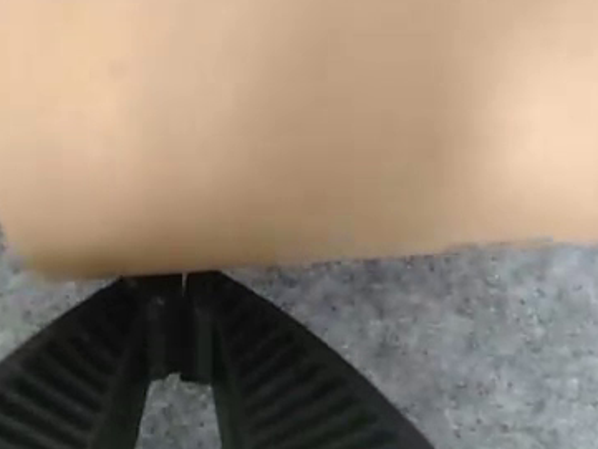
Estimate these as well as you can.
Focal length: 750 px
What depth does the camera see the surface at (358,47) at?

8.2 cm

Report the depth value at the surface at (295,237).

9.6 cm

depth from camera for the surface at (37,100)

8.4 cm

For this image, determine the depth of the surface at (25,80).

8.4 cm

